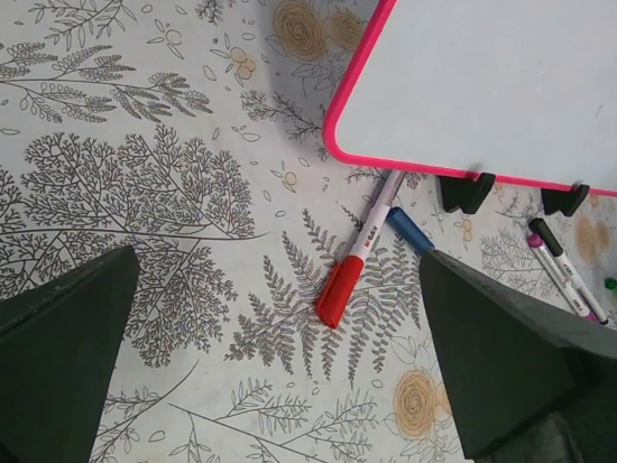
Q: How far forward until the jaws are level with the blue-capped marker at column 397, row 219?
A: 16.9cm
B: 10.2cm
A: B
Q: How far is the white marker at column 536, row 243 from my fingertips?
A: 52.2cm
B: 32.7cm
C: 83.4cm
D: 20.5cm
A: B
Q: how far ahead of the gripper tips is the board at column 559, row 43 along its axis
A: 17.1cm
B: 147.3cm
C: 71.9cm
D: 35.1cm
A: A
Q: Which way is the red-capped marker at column 334, row 297, left or right of the gripper jaws?
A: right
B: left
A: A
Q: Check: the blue-capped marker at column 397, row 219 lies to the left of the end effector?
A: No
B: Yes
A: A
Q: Robot self-check: advance 2cm in gripper direction; still short of the red-capped marker at column 334, row 297?
A: No
B: Yes
A: B
